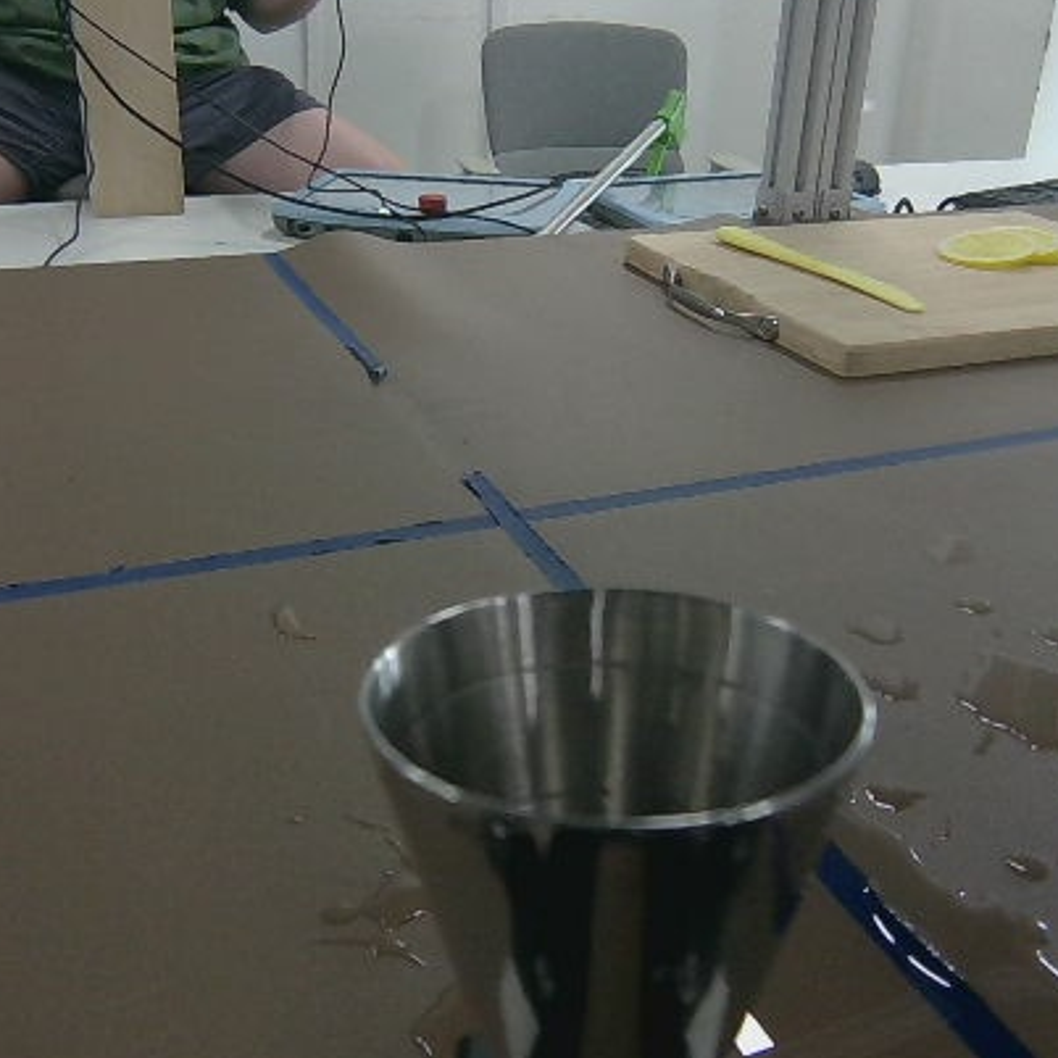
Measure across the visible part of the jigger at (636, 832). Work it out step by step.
Real size ≈ 6.0 cm
Edges: (403, 832), (825, 832)
Apparent size = 825 − 403 = 422 px
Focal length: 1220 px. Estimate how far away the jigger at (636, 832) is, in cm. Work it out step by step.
Distance from the camera = focal length × real size / apparent size = 1220 × 6.0 / 422 = 17.3 cm
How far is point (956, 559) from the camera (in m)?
0.428
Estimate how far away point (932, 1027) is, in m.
0.243
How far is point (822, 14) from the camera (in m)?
0.833
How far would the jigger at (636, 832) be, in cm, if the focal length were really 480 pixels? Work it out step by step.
Distance from the camera = focal length × real size / apparent size = 480 × 6.0 / 422 = 6.8 cm
